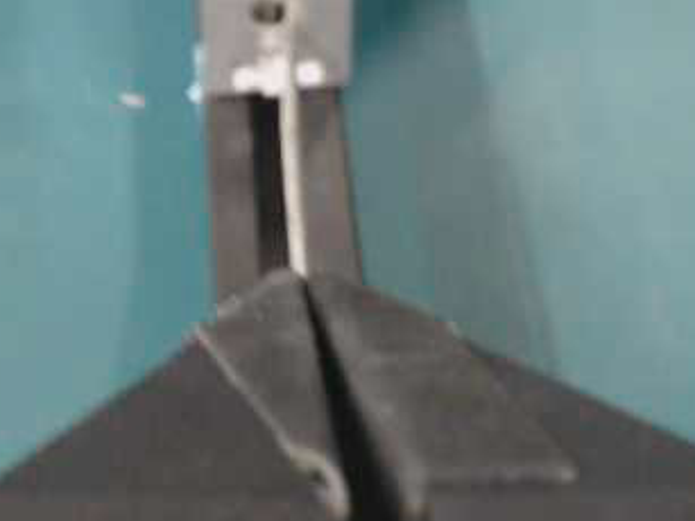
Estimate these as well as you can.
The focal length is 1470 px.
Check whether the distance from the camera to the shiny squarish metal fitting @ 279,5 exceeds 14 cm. yes
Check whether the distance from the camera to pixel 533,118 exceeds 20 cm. yes
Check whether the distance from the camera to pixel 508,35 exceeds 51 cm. no
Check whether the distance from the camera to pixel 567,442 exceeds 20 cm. no
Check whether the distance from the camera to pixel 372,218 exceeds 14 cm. yes
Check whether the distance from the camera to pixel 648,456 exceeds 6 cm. yes
